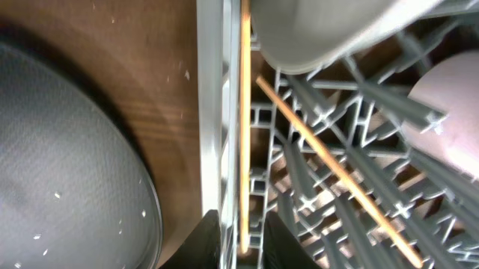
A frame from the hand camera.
Laterally, the chopstick at pixel (316, 144) lies away from the gripper tips by 2.5 inches right.
